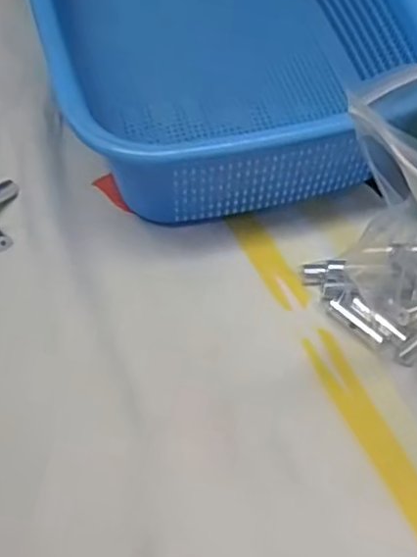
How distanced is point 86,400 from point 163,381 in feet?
0.126

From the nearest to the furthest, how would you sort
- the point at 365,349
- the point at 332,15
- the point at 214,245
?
the point at 365,349
the point at 214,245
the point at 332,15

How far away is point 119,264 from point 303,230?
0.350ft

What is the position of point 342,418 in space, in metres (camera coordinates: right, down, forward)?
(0.066, 0.068, 0.306)

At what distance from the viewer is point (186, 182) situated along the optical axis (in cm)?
34.7

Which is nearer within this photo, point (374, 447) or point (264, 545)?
point (264, 545)

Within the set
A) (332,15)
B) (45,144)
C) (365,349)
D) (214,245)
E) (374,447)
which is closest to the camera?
(374,447)

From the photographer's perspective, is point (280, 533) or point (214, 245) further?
point (214, 245)

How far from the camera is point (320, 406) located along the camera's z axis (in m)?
0.310

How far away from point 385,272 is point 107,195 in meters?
0.167

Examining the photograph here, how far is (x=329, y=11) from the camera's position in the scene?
18.18 inches

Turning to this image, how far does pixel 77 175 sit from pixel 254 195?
10.8 cm

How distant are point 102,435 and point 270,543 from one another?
0.093m

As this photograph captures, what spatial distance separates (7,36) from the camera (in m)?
0.484

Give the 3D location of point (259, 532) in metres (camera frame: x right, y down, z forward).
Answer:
(0.023, 0.114, 0.273)

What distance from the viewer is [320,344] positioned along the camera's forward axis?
0.330 meters

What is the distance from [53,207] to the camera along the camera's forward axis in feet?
1.260

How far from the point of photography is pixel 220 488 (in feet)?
0.933

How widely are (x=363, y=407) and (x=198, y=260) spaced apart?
4.79 inches

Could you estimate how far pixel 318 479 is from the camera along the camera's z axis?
0.289 m

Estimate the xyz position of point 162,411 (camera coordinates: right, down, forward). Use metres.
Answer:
(-0.022, 0.064, 0.302)

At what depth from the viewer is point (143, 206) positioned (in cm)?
36.6

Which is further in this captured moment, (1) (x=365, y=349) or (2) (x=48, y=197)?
(2) (x=48, y=197)
